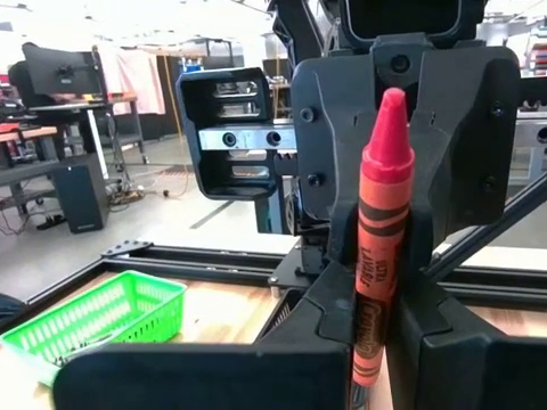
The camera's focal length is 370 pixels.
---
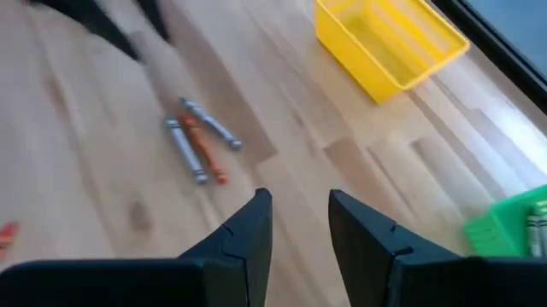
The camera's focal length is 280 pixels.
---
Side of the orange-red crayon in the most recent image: left.
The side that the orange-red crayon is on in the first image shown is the right.
